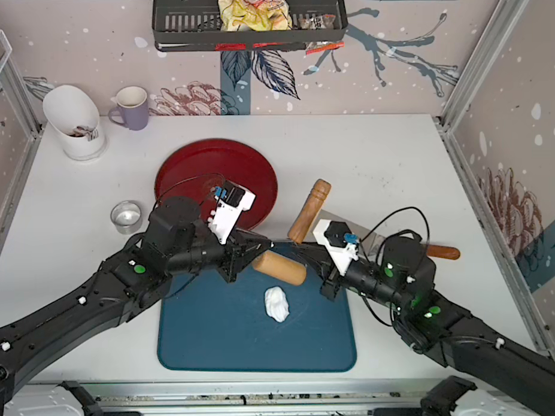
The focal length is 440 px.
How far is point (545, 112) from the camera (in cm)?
91.3
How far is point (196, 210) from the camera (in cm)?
62.4
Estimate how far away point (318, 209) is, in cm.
75.1
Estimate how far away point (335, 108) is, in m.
1.266
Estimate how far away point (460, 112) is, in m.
1.226
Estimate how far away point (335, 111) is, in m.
1.267
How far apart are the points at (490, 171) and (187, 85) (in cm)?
82.1
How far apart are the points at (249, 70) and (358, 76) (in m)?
0.301
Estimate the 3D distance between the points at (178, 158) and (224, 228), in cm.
49.8
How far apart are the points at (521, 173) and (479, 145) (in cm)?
17.1
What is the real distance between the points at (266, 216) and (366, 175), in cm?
30.6
